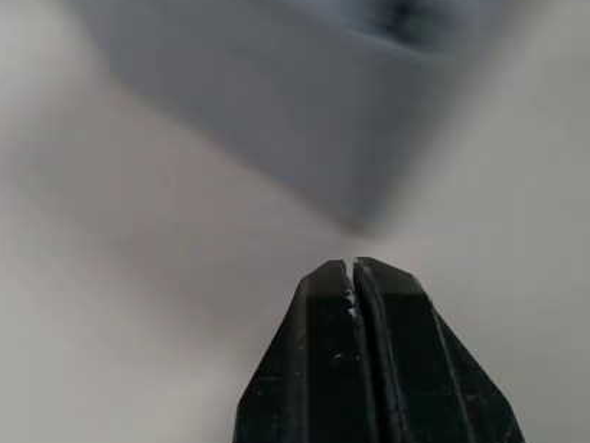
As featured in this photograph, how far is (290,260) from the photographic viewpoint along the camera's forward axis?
0.107 m

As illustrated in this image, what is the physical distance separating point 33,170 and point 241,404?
0.078 metres

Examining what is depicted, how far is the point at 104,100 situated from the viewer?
121 millimetres

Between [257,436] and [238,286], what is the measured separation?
48mm

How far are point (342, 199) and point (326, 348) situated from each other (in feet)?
0.153

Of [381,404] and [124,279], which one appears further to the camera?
[124,279]

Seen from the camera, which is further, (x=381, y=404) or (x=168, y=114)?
(x=168, y=114)

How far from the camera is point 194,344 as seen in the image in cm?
10.1

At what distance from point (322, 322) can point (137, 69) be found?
3.05 inches

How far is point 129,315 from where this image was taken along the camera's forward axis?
0.104 meters

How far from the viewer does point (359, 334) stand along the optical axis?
0.232ft

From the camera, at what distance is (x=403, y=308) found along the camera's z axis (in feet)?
0.240

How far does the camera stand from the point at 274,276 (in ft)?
0.348

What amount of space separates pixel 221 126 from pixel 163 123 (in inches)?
0.48

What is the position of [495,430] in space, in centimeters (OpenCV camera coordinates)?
(2.1, 2.2, 6.0)

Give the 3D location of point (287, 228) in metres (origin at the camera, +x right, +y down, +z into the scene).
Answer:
(-0.001, 0.001, 0.109)

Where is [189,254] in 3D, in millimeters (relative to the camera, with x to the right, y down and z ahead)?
(-20, 6, 108)

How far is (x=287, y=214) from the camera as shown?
0.361ft

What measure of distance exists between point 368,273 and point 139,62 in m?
0.070

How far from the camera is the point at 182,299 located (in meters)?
0.105
